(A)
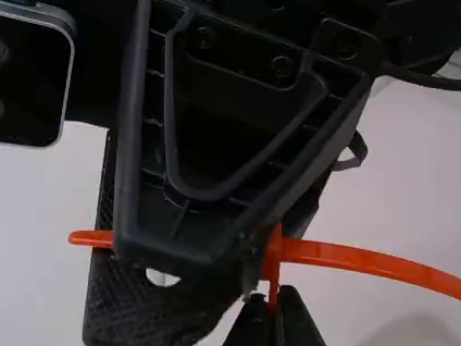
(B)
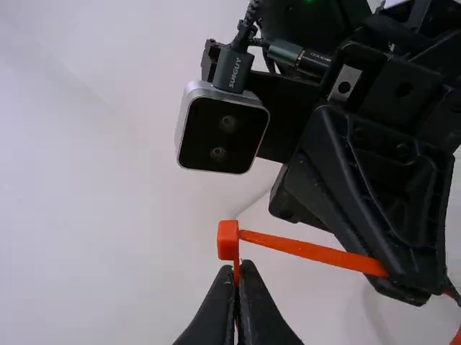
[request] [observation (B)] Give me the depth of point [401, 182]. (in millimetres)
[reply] 128mm
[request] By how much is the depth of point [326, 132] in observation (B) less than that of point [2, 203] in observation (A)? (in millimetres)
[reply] 542mm
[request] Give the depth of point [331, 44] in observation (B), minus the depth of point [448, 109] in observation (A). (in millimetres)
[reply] -489mm
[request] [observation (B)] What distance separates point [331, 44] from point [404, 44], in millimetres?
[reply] 51mm
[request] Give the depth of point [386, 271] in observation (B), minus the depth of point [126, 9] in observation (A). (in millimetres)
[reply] -50mm
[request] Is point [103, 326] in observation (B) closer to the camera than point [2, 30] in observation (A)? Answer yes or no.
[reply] No
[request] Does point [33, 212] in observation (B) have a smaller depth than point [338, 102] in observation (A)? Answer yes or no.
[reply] No
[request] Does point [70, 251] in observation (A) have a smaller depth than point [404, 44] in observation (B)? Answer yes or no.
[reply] No
